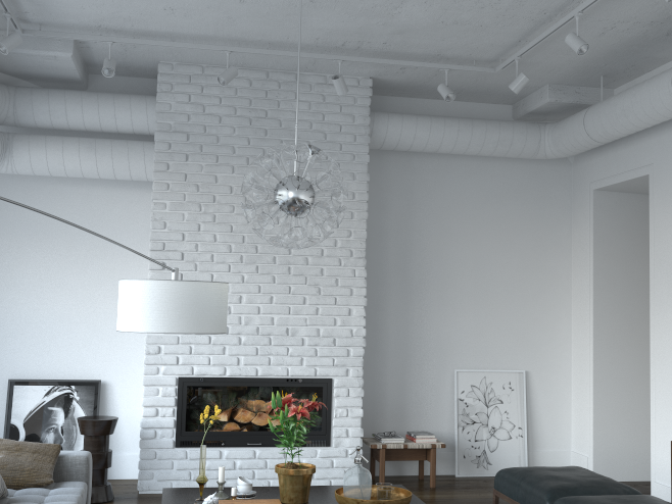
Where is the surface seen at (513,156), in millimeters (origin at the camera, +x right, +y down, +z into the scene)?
(1499, -807, 7588)

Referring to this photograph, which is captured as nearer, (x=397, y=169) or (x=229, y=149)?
(x=229, y=149)

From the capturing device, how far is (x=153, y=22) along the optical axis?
598 cm

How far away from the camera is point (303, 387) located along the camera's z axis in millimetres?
6951

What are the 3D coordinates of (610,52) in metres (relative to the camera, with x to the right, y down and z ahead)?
(1.93, -1.41, 6.28)

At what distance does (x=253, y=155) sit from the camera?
6.98m

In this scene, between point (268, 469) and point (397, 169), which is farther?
point (397, 169)

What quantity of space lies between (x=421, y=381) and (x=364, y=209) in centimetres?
163

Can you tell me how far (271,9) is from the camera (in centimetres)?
562

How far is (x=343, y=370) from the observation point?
7.00 m

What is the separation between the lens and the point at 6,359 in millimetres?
7154

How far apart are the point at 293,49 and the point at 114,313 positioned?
101 inches

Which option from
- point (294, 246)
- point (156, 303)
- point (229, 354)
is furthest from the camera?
point (229, 354)

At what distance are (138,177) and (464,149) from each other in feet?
8.64

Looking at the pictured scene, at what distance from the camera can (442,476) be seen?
7.60 meters

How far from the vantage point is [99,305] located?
7.29 metres

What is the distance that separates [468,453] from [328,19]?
3.88m

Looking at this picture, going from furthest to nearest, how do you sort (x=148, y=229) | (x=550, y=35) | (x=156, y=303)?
(x=148, y=229) → (x=550, y=35) → (x=156, y=303)

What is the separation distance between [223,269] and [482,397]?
8.30ft

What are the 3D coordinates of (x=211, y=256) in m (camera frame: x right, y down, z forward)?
(-0.93, 0.03, 6.88)

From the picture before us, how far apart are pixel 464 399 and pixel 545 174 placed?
2.11 meters

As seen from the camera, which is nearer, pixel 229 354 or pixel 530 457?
pixel 229 354

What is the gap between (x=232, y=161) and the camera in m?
6.94
